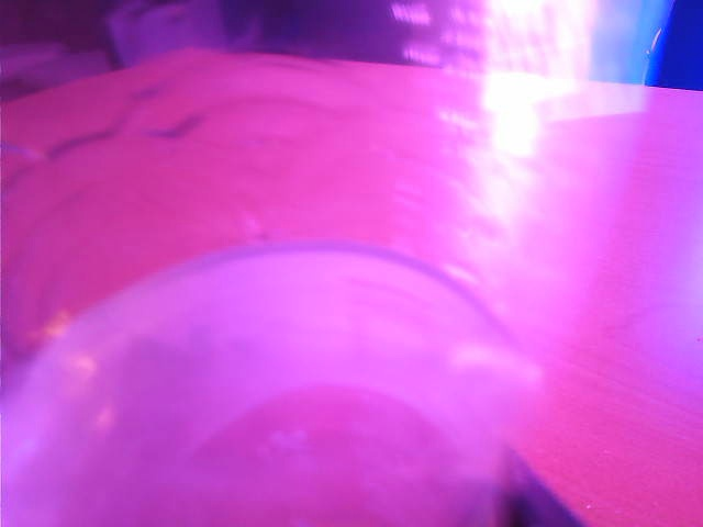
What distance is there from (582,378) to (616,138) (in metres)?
0.314

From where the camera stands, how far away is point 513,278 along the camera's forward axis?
0.968 ft

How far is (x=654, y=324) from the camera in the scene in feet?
0.839

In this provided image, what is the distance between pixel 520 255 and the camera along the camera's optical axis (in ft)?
1.031

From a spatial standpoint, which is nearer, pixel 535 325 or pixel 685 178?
pixel 535 325

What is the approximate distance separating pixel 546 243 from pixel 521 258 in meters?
0.026

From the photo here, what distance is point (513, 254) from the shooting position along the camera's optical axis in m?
0.316

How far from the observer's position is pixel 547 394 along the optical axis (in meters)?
0.223

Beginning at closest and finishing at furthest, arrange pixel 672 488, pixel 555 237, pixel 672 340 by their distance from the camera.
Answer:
pixel 672 488 → pixel 672 340 → pixel 555 237

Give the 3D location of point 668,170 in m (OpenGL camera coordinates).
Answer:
(0.248, 0.073, -0.400)

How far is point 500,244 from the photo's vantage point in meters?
0.325

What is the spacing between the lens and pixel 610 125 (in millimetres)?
487

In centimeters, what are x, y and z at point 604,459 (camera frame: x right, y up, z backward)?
(9.6, -7.7, -19.5)

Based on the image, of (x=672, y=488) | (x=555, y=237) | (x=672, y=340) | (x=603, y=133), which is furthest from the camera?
(x=603, y=133)

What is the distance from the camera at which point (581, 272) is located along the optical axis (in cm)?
29.5

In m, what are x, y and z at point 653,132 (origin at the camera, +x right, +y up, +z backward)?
(0.275, 0.121, -0.468)

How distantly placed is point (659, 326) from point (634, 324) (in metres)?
0.012

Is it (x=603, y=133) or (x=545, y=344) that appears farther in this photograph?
(x=603, y=133)

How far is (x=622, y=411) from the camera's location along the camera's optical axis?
0.698ft

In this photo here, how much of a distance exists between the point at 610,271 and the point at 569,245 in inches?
1.28

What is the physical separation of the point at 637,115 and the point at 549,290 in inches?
12.87

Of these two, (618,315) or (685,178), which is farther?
(685,178)

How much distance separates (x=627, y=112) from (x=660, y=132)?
5.7cm
